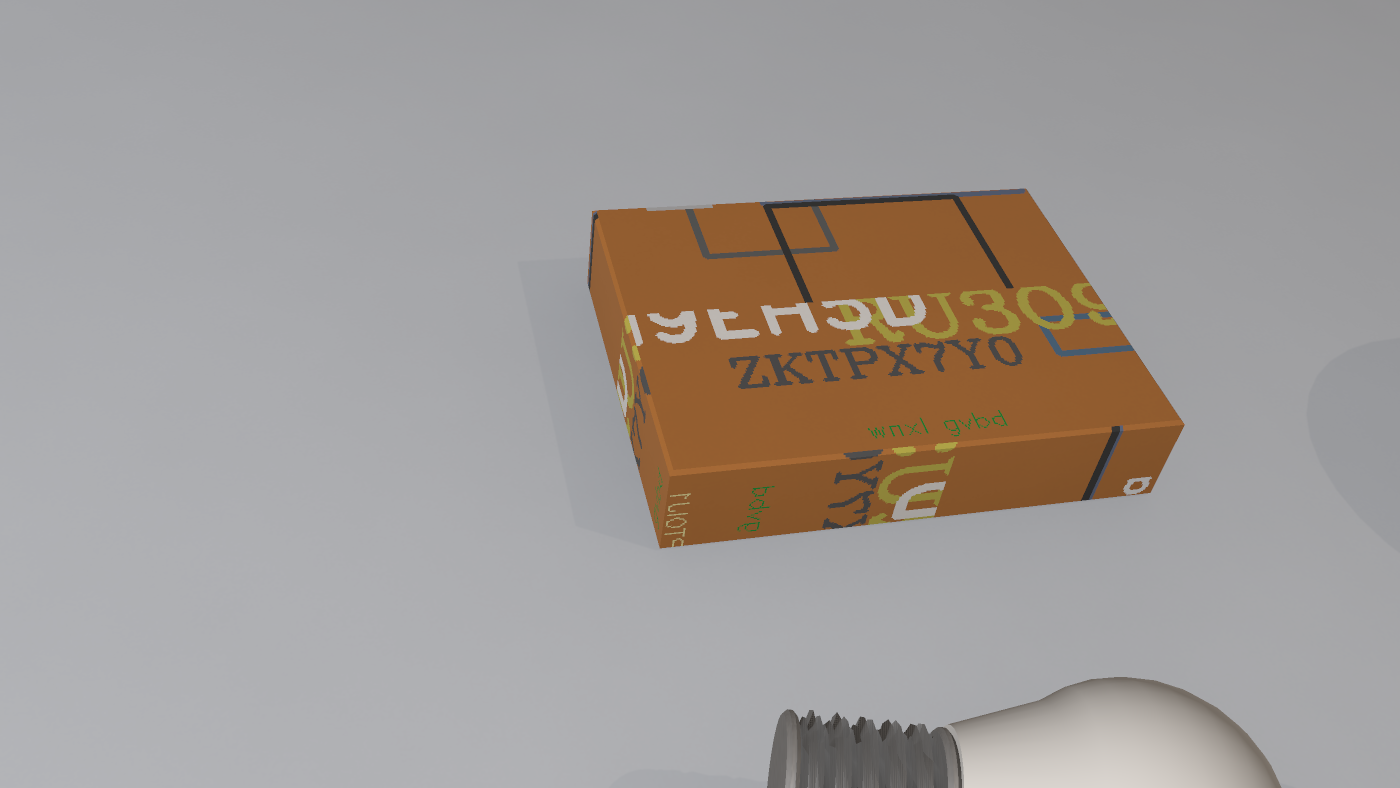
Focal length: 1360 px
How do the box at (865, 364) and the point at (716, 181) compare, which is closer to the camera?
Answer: The box at (865, 364) is closest.
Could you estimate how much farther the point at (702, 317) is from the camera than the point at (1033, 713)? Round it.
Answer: 8 cm more distance.
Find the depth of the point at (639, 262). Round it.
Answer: Roughly 30 cm.
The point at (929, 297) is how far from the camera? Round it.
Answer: The depth is 30 cm.
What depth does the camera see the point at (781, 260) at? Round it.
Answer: Its depth is about 31 cm.
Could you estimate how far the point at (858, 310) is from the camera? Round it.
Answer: Maybe 30 cm.
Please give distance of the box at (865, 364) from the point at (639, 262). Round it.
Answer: About 6 cm.
